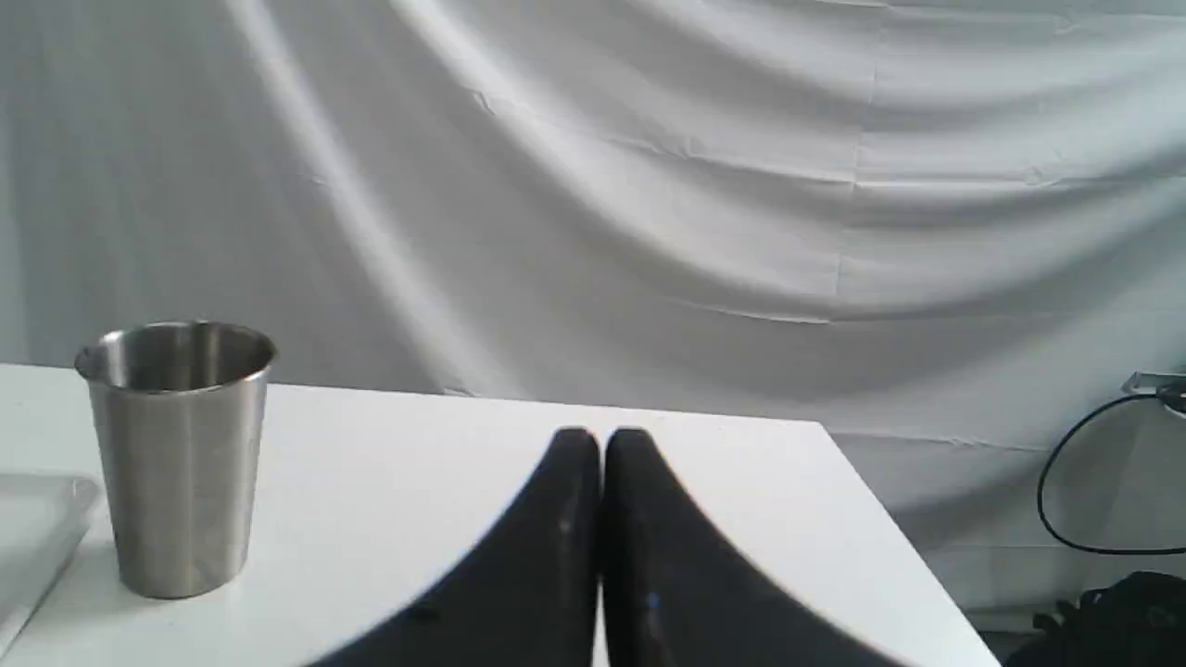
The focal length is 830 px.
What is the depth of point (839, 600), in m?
0.51
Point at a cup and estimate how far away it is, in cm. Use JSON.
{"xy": [174, 373], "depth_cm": 44.8}
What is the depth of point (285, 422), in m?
0.60
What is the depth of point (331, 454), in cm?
57.3
